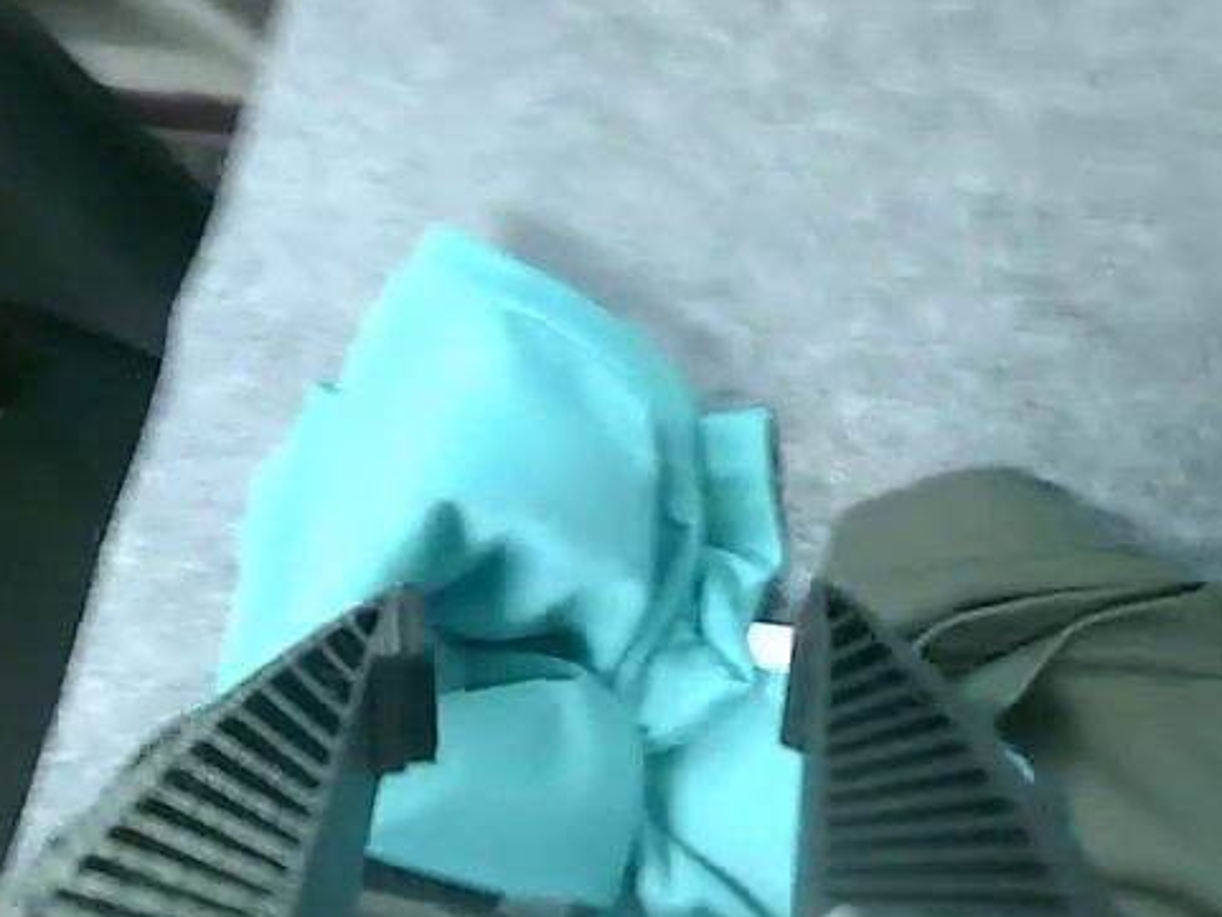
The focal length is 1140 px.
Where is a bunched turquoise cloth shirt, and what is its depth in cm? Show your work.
Position in the image: (506, 547)
Endpoints: (461, 885), (657, 345)
Size in the image = sqrt((657 - 461)^2 + (885 - 345)^2) = 574 px
True size ≈ 12.6 cm
Depth = focal length * true size / size in the image = 1140 * 12.6 / 574 = 25.0 cm
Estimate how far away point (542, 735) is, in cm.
24.5
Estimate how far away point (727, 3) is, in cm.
31.6
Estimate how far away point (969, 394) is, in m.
0.263
